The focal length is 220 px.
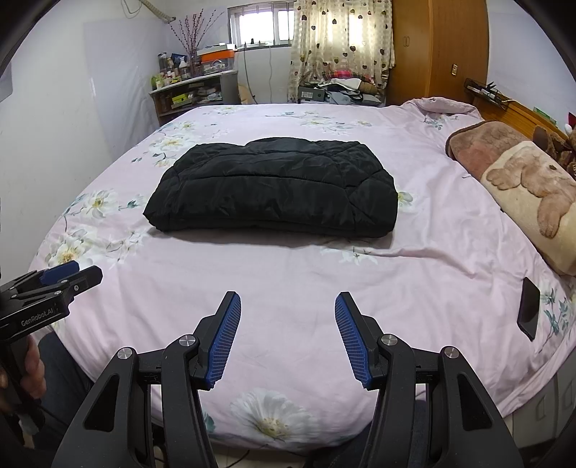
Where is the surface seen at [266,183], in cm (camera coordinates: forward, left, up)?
(36.6, 3.5, 9.9)

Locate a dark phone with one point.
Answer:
(529, 308)

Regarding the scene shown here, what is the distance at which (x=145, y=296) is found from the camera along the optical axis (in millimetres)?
290

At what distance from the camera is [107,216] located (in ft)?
1.400

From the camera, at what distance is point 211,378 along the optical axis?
0.200 ft

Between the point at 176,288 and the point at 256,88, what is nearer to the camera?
the point at 176,288

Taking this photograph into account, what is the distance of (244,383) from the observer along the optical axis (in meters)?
0.217

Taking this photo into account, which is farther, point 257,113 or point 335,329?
point 257,113

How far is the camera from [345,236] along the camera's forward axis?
360 mm

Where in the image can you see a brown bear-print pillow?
[526,180]

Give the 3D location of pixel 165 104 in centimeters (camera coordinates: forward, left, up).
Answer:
(148.4, 108.7, 122.5)

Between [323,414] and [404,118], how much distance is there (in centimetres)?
126.4

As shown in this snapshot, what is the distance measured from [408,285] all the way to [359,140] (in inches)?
22.44

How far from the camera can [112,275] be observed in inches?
12.37

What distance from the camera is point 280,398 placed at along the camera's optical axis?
207 mm

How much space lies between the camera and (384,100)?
147.1cm

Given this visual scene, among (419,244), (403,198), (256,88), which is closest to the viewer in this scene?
(419,244)

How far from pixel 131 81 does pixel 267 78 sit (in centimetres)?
121.1

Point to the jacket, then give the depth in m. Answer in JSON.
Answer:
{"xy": [274, 187], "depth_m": 0.363}

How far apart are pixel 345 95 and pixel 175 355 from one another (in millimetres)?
1823
